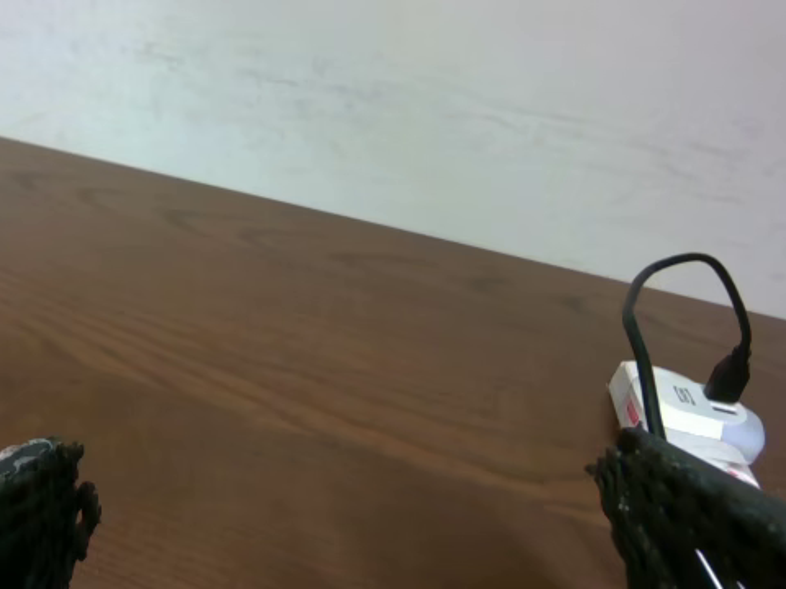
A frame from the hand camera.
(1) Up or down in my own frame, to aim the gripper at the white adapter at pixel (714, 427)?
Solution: Down.
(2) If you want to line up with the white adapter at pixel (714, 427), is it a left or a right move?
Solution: Right.
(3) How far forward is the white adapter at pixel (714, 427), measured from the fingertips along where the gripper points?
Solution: About 6.9 in.
